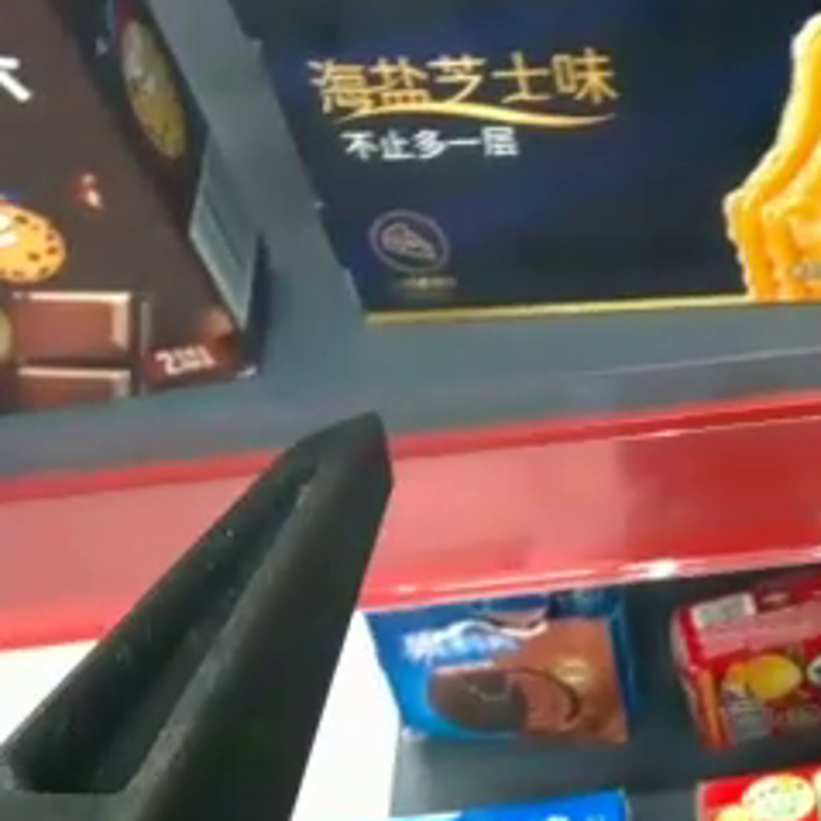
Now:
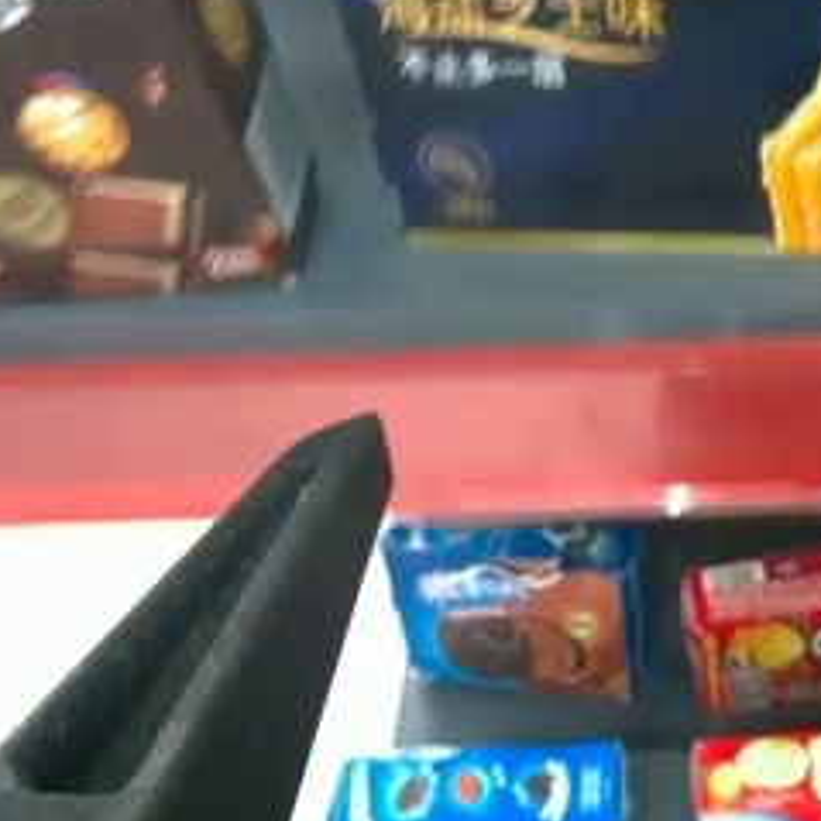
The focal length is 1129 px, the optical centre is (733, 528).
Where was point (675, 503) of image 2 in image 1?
[658, 567]
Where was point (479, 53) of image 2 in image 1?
[425, 130]
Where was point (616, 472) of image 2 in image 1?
[598, 540]
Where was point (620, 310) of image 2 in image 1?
[591, 379]
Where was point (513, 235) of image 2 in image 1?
[477, 310]
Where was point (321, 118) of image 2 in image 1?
[266, 198]
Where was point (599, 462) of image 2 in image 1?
[580, 530]
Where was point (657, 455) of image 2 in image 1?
[639, 519]
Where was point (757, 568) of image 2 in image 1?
[746, 601]
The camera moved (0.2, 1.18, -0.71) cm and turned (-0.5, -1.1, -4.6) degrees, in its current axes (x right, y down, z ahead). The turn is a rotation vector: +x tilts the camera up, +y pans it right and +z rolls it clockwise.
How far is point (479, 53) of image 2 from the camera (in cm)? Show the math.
Match in image 1: (425, 130)
Lens distortion: small
Without the rotation = (425, 130) rotated by (0.5, 1.1, 4.6) degrees = (480, 98)
Shift in y = 98 - 53 = 45 px
Pixels from centre = 98 - 528 = -430 px
Depth = (focal length × move down - pixels from centre × move ahead) / shift = (1129 × 1.18 - (-430) × (-0.71)) / 45 = (1332.22 - 305.3) / 45 = 1026.92 / 45 = 22.8 cm
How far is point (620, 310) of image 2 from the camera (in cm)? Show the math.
Match in image 1: (591, 379)
Lens distortion: small
Without the rotation = (591, 379) rotated by (0.5, 1.1, 4.6) degrees = (626, 359)
Shift in y = 359 - 310 = 49 px
Pixels from centre = 359 - 528 = -169 px
Depth = (focal length × move down - pixels from centre × move ahead) / shift = (1129 × 1.18 - (-169) × (-0.71)) / 49 = (1332.22 - 119.99) / 49 = 1212.23 / 49 = 24.7 cm
